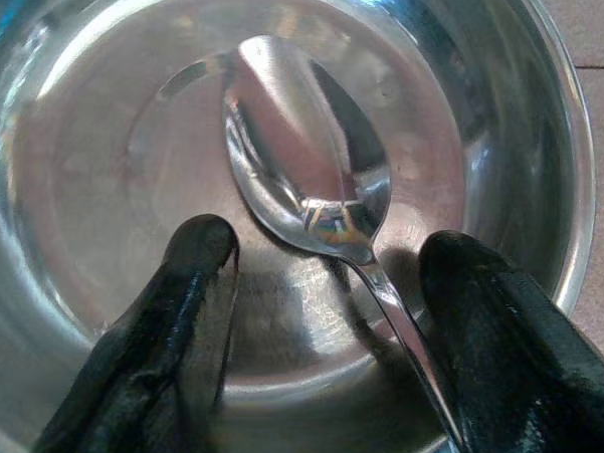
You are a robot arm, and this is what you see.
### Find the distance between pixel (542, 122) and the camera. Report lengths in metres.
approx. 0.112m

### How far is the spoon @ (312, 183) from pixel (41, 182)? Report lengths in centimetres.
approx. 7.6cm

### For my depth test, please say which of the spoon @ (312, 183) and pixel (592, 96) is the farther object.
pixel (592, 96)

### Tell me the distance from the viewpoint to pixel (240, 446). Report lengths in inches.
approx. 3.6in

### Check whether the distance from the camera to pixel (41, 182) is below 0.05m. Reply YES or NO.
NO

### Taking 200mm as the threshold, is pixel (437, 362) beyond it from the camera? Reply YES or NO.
NO

